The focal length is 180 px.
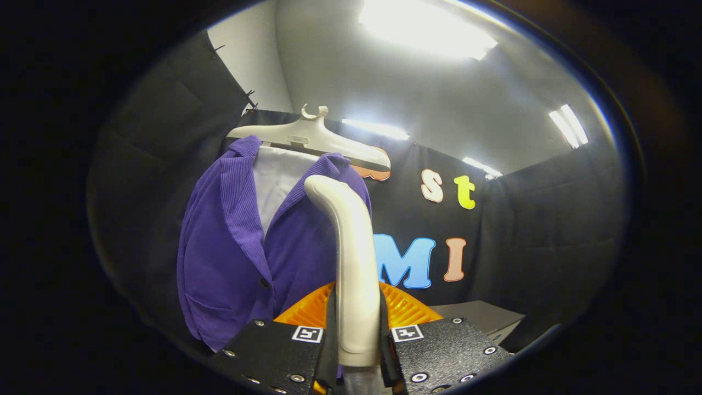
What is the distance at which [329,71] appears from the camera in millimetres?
1861

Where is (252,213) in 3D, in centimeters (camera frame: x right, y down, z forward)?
(-16.5, 1.6, 25.2)

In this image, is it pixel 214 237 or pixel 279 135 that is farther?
pixel 279 135

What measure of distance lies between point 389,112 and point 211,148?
2585 millimetres

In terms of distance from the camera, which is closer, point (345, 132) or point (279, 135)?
point (279, 135)

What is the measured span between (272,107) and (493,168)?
415.2 centimetres

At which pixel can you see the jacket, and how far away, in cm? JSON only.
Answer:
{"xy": [236, 247], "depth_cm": 21.7}

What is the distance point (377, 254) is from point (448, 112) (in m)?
2.568

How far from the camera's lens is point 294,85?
7.235 feet

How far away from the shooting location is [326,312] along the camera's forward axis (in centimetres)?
8.4

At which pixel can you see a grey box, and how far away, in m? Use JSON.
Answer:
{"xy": [482, 316], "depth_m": 0.399}

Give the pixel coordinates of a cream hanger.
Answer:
[312, 137]

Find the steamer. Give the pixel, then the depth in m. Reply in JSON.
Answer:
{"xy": [351, 264], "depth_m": 0.110}

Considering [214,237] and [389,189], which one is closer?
[214,237]

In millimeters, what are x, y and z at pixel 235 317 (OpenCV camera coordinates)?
(-199, 213, 183)

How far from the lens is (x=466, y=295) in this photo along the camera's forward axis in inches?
30.21

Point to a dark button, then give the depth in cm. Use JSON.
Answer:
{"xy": [264, 282], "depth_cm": 21.0}

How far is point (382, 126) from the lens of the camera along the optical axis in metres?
2.752

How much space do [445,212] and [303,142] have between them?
2.813 feet

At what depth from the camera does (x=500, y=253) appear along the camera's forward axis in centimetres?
76.4

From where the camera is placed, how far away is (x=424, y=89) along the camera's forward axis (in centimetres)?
182.7

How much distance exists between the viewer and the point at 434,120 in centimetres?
235.7
